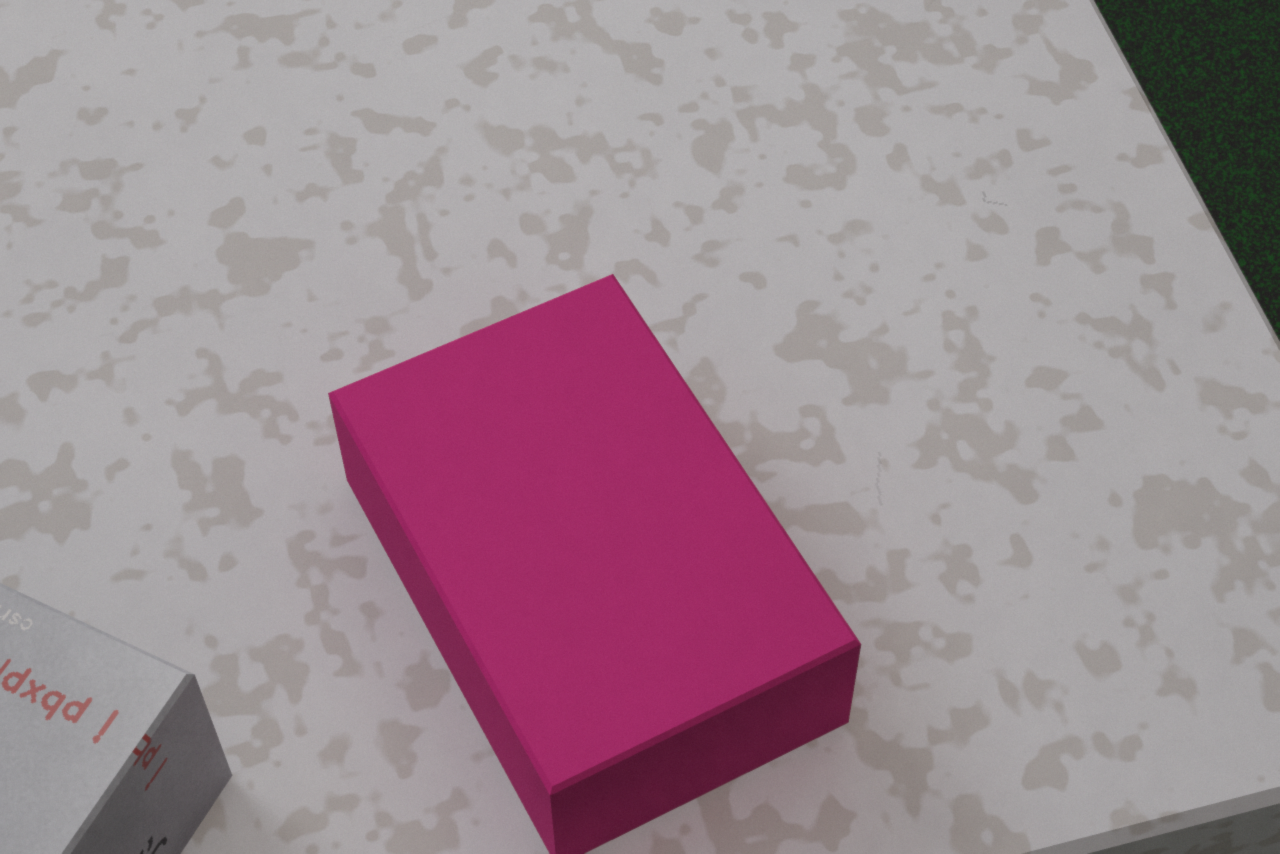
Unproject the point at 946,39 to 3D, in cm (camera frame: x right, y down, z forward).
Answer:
(6.2, -7.9, 43.9)

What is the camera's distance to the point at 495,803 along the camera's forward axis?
1.129 feet

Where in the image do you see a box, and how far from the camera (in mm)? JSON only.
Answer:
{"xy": [593, 565], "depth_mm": 336}

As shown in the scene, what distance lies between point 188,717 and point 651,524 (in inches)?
3.03

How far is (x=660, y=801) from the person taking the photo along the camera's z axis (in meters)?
0.337

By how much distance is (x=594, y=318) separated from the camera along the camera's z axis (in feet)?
1.193

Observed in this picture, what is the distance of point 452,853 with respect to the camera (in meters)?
0.339

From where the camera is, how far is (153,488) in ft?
1.241

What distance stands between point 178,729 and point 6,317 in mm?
114

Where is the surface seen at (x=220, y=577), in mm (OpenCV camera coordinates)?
(-72, 26, 368)

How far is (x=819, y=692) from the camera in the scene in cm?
33.5

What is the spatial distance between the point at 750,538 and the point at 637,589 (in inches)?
0.79

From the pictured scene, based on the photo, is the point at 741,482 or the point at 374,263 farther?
the point at 374,263

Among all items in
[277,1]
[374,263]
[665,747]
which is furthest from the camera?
[277,1]

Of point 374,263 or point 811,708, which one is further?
point 374,263

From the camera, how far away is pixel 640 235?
41.0 cm

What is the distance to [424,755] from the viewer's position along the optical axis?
0.349m
